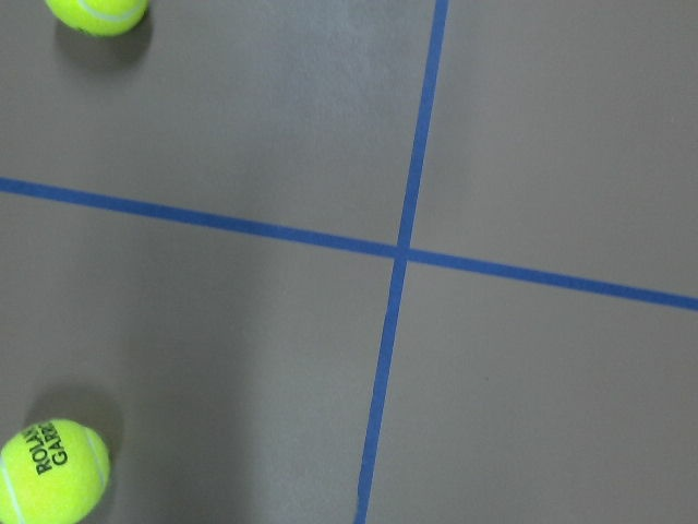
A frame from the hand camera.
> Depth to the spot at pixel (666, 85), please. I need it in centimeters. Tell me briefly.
Measured from the camera, the spot at pixel (666, 85) is 40.5 centimetres away.
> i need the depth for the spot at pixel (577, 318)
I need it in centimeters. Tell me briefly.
The spot at pixel (577, 318) lies at roughly 39.7 centimetres from the camera.
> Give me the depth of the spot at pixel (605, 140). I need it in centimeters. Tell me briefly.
In this image, the depth of the spot at pixel (605, 140) is roughly 40.0 centimetres.
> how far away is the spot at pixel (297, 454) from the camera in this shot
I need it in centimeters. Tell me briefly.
The estimated depth of the spot at pixel (297, 454) from the camera is 37.6 centimetres.
